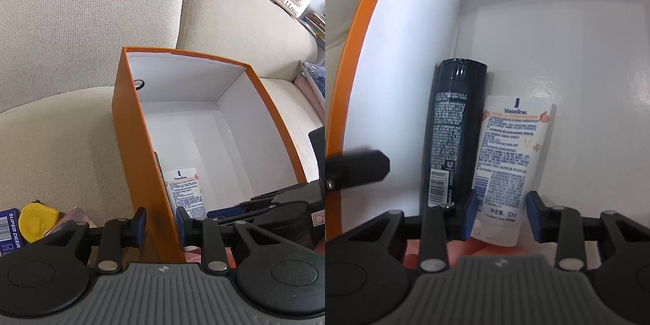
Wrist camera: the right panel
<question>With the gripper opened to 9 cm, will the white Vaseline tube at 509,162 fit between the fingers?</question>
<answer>Yep.</answer>
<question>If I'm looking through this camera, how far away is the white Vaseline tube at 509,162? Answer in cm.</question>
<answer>15.3</answer>
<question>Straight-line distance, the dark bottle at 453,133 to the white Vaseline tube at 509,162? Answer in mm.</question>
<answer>43</answer>
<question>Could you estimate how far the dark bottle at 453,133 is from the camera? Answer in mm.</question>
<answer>156</answer>
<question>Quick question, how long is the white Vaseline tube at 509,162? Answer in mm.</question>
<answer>98</answer>
